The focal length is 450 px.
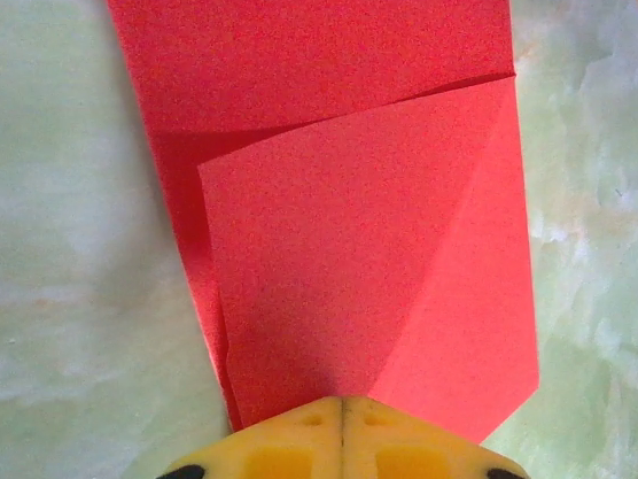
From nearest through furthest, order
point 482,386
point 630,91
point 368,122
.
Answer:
1. point 368,122
2. point 482,386
3. point 630,91

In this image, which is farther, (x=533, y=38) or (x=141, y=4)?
(x=533, y=38)

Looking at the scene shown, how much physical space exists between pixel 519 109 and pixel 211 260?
0.096 meters

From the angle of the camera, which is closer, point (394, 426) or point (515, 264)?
point (394, 426)

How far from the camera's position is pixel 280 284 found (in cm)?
8.0

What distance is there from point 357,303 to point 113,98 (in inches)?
2.19

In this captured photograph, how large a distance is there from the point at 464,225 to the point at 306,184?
4.6 centimetres

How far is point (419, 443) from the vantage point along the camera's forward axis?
6.9 centimetres

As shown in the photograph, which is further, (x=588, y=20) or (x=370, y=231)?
(x=588, y=20)

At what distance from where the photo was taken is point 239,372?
7.9 cm

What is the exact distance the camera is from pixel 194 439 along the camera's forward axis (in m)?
0.077

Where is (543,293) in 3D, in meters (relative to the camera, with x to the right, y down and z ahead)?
(0.072, 0.017, 0.140)

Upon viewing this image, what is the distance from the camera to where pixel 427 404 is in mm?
108

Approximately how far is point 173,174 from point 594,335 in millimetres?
168

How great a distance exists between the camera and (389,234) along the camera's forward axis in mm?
93

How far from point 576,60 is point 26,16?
144 millimetres

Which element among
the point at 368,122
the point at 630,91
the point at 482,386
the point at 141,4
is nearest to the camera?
the point at 141,4

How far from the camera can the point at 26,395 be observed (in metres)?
0.062

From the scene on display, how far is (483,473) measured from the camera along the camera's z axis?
0.060 meters

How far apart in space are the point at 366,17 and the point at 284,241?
0.146 feet

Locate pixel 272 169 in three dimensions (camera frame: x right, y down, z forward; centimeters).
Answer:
(-0.8, -1.2, 7.6)

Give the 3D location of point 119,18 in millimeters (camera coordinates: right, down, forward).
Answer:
(-27, -30, 63)

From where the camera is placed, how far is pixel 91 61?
63 millimetres
